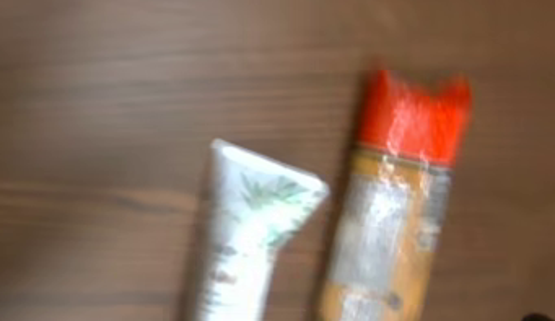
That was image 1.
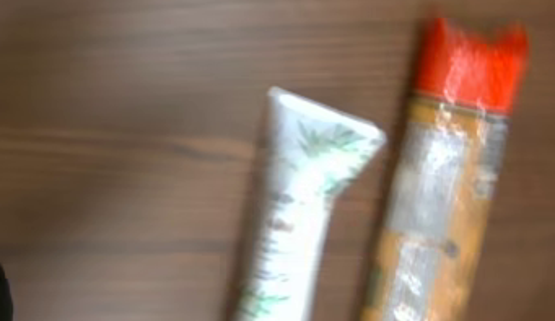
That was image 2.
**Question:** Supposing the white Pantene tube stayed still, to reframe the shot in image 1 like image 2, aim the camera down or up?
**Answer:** Down.

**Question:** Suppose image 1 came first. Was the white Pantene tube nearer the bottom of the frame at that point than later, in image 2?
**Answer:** Yes.

